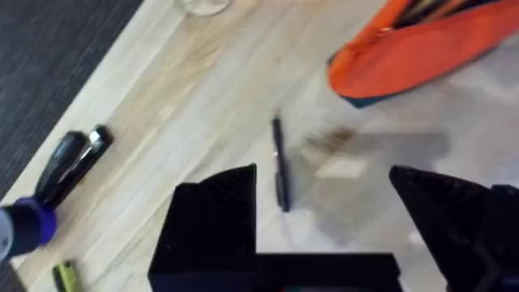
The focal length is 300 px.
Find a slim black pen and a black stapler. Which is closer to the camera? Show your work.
Slim black pen: at (280, 163), depth: about 40.5 cm
Black stapler: at (74, 163), depth: about 49.9 cm
Compare the depths: 40.5 < 49.9
Closer: slim black pen
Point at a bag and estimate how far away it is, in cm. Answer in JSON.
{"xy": [422, 49], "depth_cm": 29.2}
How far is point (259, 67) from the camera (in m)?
0.429
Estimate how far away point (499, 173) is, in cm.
32.8
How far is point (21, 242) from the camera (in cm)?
49.7
